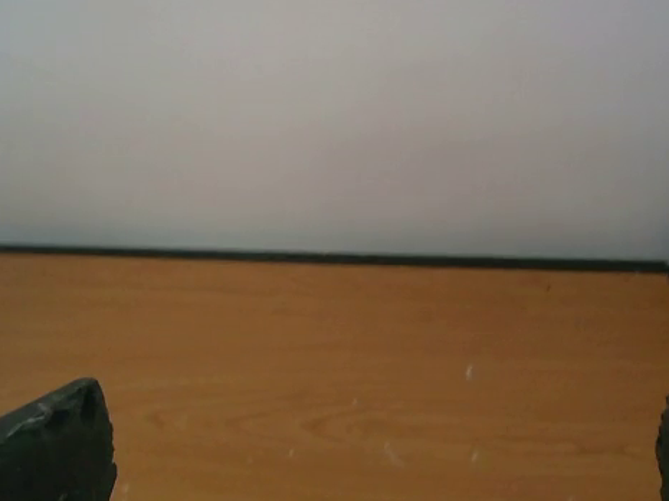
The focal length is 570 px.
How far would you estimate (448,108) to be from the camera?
51.4cm

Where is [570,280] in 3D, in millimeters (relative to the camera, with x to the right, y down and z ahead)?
(251, 32, 584)

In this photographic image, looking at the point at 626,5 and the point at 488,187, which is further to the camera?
the point at 488,187

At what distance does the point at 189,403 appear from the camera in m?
0.537

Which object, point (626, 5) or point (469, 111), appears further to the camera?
point (469, 111)

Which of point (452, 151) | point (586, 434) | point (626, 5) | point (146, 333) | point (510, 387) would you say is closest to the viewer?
point (626, 5)

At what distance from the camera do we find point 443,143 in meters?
0.543

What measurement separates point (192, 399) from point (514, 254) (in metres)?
0.374

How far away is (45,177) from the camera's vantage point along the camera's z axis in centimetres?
66.0

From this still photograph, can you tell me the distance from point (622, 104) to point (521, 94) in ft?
0.301

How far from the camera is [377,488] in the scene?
45.9 centimetres

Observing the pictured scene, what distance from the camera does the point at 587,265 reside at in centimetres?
60.8

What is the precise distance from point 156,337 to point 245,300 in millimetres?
96

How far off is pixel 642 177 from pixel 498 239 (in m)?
0.162

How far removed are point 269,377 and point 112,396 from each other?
14.6cm

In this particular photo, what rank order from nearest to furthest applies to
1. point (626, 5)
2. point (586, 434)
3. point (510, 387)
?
1. point (626, 5)
2. point (586, 434)
3. point (510, 387)

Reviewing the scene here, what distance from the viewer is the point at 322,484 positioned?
0.467 meters

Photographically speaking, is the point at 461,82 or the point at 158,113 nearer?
the point at 461,82

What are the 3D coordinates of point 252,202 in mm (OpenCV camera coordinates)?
(-91, -55, 638)

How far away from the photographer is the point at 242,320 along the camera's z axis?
0.600m

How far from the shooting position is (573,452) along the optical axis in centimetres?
45.6

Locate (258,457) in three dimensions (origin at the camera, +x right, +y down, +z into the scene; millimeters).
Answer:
(-63, 174, 491)

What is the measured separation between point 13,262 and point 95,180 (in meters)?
0.160
